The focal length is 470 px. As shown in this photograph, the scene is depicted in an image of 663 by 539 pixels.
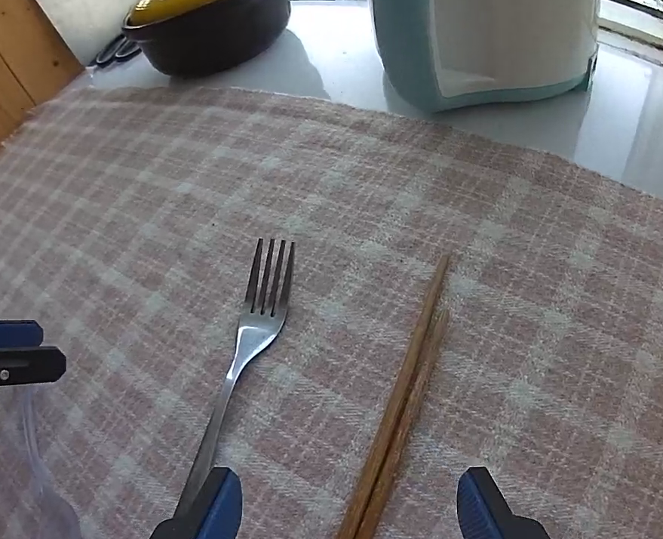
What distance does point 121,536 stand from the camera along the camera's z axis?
17.6 centimetres

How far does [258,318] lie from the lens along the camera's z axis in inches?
8.89

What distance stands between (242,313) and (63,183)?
25.7 centimetres

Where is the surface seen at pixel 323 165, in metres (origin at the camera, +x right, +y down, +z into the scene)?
(-0.005, -0.065, 0.283)

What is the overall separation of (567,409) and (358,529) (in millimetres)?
99

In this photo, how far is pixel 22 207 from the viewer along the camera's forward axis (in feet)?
1.199

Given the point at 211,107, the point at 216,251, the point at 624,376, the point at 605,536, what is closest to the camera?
the point at 605,536

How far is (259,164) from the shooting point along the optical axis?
0.299 meters

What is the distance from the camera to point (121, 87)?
1.475 ft

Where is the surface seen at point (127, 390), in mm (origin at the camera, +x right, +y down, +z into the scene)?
(-108, 60, 222)

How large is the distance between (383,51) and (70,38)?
1.641ft

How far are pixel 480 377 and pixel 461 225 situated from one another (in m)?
0.084

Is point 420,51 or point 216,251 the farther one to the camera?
point 216,251

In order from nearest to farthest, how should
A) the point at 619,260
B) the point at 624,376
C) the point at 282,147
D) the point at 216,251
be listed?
the point at 624,376
the point at 619,260
the point at 216,251
the point at 282,147

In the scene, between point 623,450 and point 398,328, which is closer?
point 623,450

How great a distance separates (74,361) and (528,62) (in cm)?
33.1

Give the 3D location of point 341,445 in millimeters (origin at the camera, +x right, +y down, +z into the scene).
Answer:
(4, 72, 182)

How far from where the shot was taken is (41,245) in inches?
12.56

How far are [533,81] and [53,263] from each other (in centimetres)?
35.4

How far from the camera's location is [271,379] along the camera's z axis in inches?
8.16

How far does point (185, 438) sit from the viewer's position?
7.83 inches

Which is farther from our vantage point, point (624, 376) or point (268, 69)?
point (268, 69)

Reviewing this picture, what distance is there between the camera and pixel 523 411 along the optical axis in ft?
0.567
